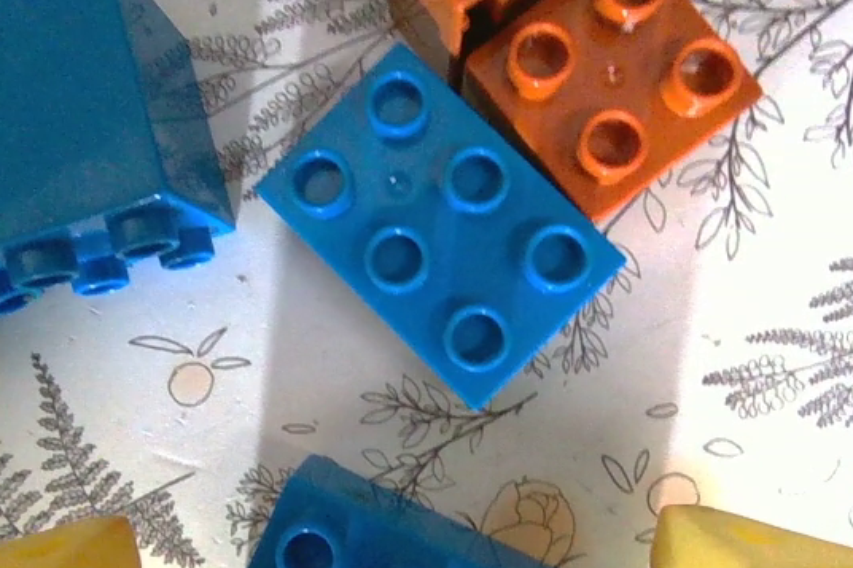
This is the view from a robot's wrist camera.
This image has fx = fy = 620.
Tell me how far into the scene the blue lego at pixel (x=414, y=199) sits, measured from the camera. (Unit: meters) around 0.091 metres
How much does the blue lego at pixel (x=414, y=199) measure along its longest side? (Unit: meters) around 0.046 metres
width of the blue lego at pixel (x=414, y=199)? (Unit: meters) around 0.030 metres
